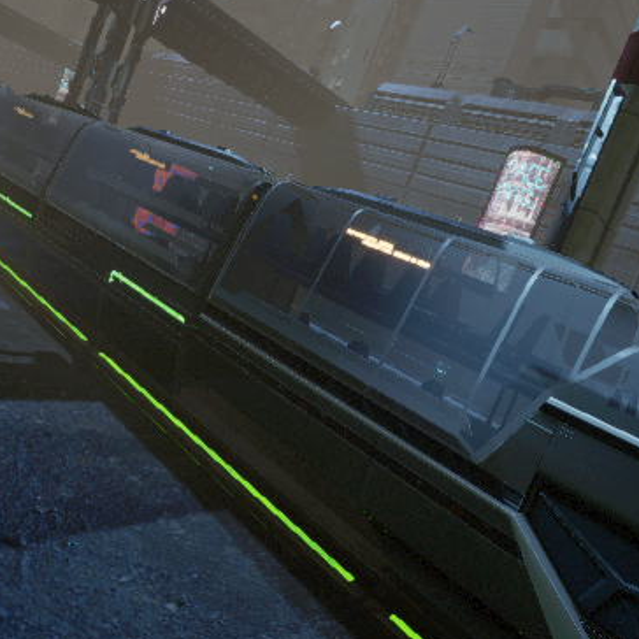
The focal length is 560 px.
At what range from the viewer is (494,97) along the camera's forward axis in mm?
27986

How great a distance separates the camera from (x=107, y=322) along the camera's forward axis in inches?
531

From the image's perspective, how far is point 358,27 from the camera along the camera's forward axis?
163ft

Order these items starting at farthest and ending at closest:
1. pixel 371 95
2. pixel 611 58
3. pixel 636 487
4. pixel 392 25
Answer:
pixel 392 25 → pixel 611 58 → pixel 371 95 → pixel 636 487

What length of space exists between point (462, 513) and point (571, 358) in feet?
59.2

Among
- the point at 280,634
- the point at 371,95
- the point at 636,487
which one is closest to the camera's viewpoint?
the point at 636,487

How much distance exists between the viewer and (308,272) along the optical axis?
32.5 ft

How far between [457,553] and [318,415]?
2835 millimetres

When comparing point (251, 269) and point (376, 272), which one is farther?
point (251, 269)

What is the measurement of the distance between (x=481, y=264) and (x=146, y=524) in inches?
818

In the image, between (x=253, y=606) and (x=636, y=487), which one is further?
(x=253, y=606)

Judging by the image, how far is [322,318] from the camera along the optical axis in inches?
490

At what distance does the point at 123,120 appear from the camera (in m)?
48.6

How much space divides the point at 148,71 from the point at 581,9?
115 feet

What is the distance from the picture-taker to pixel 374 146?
31205mm

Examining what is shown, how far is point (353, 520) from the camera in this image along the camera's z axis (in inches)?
441

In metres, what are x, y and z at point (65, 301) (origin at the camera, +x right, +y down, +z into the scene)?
(-6.80, -0.55, 15.07)

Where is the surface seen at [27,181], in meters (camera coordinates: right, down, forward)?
(-9.97, -4.76, 18.91)

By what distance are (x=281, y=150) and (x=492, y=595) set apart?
1263 inches

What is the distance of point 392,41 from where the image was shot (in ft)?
163

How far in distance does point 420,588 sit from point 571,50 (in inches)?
1651

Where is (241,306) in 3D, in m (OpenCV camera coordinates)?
(-1.43, -0.28, 10.27)
